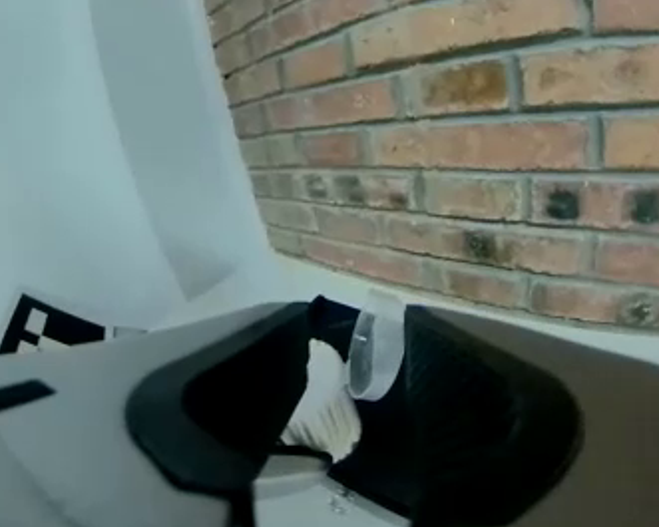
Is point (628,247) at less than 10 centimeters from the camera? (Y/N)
N

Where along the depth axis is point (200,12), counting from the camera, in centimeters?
38.9 centimeters

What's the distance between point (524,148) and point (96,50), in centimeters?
58.9 centimeters

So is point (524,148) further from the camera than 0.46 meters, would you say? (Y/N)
N

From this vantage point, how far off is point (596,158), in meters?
0.189 meters

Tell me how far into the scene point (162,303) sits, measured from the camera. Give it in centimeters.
51.8 centimeters

